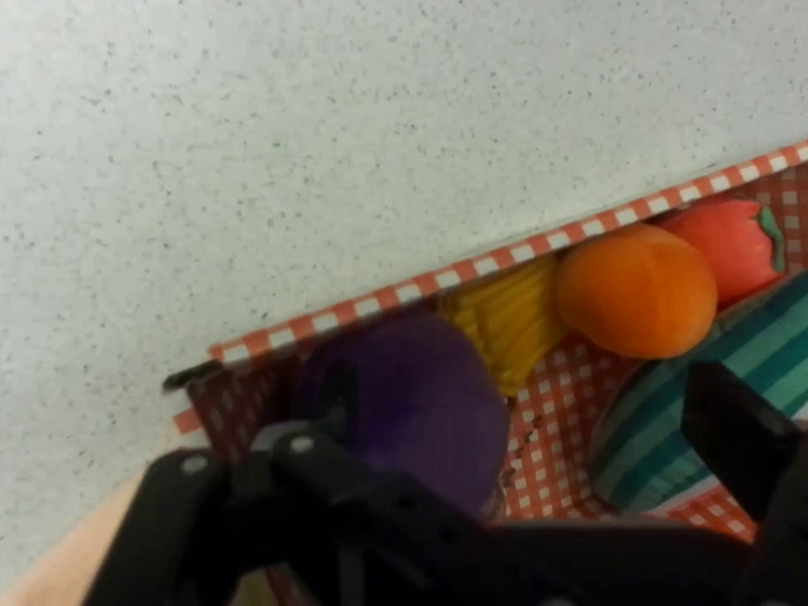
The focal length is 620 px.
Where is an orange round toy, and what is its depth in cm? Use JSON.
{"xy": [635, 287], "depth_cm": 21.3}
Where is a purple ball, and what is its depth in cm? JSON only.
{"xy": [428, 419], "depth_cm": 18.0}
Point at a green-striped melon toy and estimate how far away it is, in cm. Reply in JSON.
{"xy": [788, 337], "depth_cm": 21.2}
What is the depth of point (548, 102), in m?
0.251
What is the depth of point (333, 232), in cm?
23.2
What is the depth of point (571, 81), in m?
0.253
